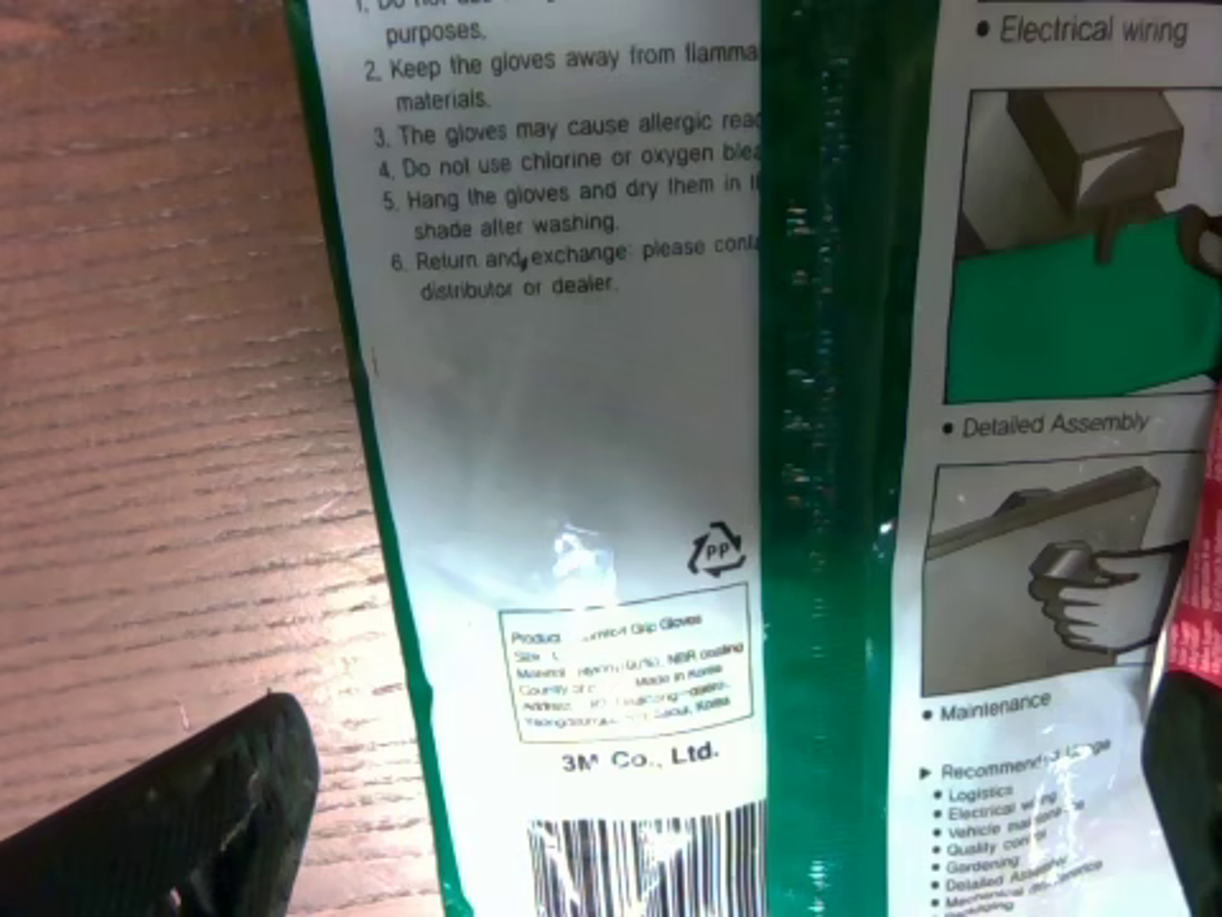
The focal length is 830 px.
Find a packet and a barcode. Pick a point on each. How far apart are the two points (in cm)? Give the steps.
Packet: at (535, 128), depth ≈ 9.2 cm
Barcode: at (665, 867), depth ≈ 12.9 cm
Difference in the image plane ≈ 10.2 cm
Depth difference = 12.9 - 9.2 = 3.7 cm
Total distance = √(difference in the image plane² + depth difference²) = √(10.2² + 3.7²) = 10.9 cm
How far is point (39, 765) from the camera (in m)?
0.141
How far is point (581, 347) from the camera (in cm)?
10.1
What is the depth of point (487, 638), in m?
0.112
